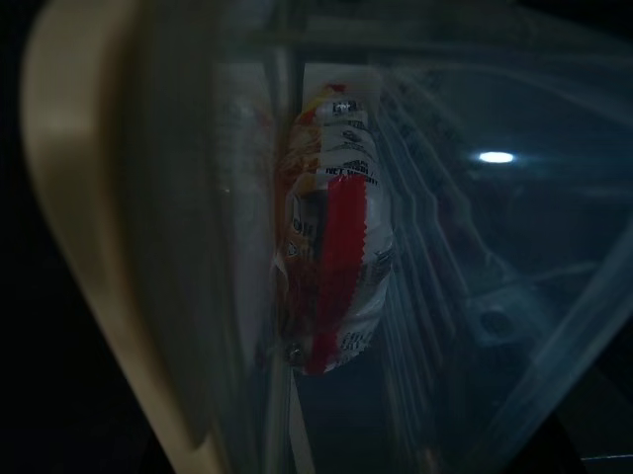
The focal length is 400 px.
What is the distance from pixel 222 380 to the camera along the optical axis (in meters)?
0.147

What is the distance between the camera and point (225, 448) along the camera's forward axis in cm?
11.3

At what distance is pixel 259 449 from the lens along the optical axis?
4.57 inches

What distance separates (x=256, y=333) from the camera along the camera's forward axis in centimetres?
15.7

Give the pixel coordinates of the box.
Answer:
(474,295)

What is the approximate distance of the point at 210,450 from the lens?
0.116m

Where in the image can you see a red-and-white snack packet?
(332, 258)

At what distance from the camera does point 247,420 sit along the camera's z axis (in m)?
0.125

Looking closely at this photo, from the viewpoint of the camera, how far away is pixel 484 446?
14.9 centimetres

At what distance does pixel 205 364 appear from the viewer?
0.150 m
